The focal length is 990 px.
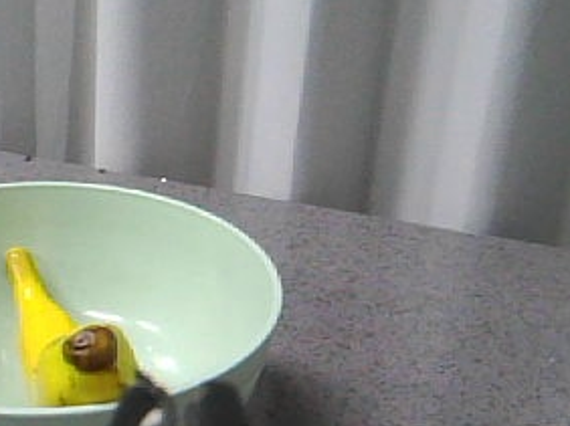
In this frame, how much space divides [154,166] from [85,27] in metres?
0.121

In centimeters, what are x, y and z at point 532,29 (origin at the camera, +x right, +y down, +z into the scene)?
(16.1, -12.1, 67.2)

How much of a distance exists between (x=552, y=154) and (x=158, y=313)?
0.349 metres

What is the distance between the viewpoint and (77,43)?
29.89 inches

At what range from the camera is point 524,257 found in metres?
0.705

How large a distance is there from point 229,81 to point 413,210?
0.555 feet

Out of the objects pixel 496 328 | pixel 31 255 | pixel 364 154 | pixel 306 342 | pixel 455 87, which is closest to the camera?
pixel 31 255

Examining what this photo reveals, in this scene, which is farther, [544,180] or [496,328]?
[544,180]

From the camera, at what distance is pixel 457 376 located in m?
0.555

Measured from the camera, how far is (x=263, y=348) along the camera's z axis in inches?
15.09

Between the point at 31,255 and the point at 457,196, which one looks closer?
the point at 31,255

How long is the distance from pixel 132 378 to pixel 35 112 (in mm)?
494

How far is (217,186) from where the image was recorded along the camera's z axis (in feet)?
2.587

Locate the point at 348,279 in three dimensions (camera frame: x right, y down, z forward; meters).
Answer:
(0.040, 0.043, 0.647)

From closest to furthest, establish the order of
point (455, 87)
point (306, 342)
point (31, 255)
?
point (31, 255)
point (306, 342)
point (455, 87)

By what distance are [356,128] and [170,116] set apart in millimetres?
143

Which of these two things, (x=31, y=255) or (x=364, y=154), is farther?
(x=364, y=154)

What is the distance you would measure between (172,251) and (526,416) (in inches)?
7.90

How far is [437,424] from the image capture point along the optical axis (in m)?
0.511

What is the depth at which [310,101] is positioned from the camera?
0.719 meters

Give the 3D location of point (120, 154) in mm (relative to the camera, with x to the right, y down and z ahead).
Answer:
(-130, -46, 770)

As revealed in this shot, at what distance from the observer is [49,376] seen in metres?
0.334

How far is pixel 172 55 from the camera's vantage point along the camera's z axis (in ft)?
2.433
